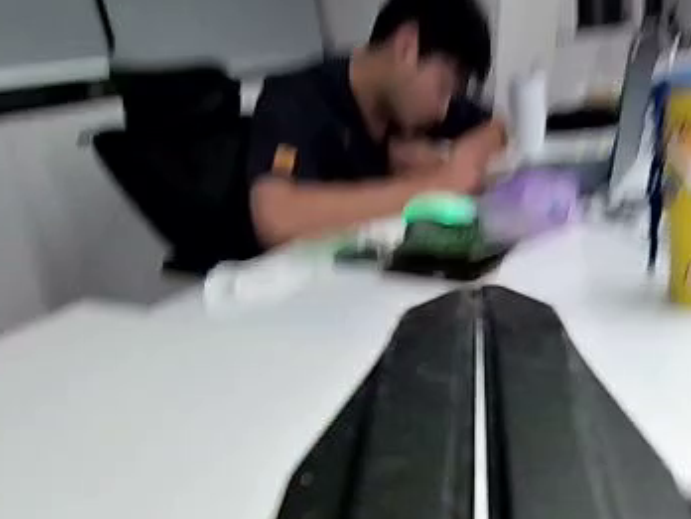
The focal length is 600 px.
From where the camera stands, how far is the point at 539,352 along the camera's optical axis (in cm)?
7.2

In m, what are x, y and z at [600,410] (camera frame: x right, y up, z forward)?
(0.028, -0.017, 0.063)

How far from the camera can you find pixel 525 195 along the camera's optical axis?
76.4cm

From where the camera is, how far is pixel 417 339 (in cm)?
7.8

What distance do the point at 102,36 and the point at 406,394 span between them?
2106 millimetres

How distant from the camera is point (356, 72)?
116.3cm

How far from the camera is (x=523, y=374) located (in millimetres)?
68

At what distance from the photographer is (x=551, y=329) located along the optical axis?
76mm

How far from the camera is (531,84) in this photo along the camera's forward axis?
1.29m

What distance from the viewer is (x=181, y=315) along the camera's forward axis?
0.74 metres

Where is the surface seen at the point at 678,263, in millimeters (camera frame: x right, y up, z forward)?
(301, -3, 504)

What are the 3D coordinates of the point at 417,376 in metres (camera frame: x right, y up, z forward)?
(0.009, -0.014, 0.071)

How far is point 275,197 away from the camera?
96.1 cm
